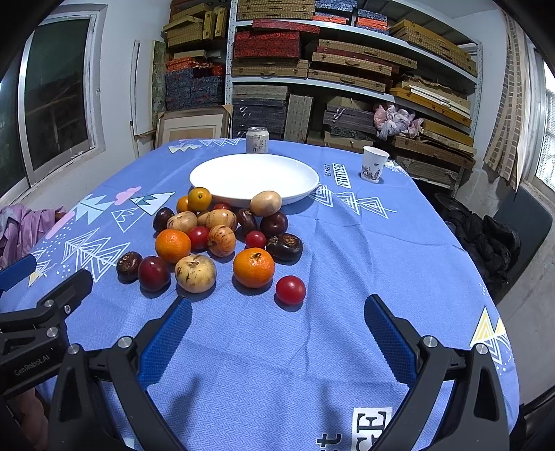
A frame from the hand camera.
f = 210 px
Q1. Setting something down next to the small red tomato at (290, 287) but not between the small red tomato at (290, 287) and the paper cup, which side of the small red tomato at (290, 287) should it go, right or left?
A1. Left

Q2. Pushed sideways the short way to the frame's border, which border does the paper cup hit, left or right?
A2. Right

